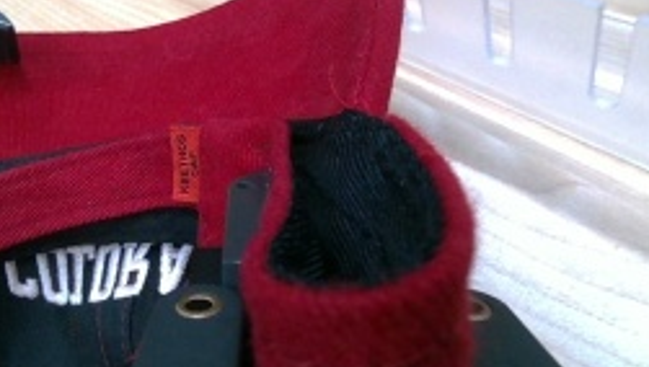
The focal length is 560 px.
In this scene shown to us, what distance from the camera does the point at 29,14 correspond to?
14.27 inches

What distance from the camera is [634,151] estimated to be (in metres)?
0.21

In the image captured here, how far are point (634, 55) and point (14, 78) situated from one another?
0.20 m

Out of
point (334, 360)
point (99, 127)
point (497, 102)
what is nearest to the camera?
point (334, 360)

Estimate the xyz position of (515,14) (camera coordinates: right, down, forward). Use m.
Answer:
(0.063, -0.057, 0.199)

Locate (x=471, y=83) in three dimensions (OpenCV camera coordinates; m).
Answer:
(0.061, -0.042, 0.246)

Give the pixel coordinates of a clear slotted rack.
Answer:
(601, 58)

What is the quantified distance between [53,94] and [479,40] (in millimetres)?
159

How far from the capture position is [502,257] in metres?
0.21

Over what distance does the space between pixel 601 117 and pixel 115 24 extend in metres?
0.27

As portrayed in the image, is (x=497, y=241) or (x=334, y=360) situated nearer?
(x=334, y=360)

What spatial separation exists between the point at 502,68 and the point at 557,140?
0.116ft

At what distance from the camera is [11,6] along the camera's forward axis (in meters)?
0.37

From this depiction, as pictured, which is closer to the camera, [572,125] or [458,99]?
[572,125]

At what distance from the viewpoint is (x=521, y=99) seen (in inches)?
9.17

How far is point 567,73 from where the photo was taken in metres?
0.20

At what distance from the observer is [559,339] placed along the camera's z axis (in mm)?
193

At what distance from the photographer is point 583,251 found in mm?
206
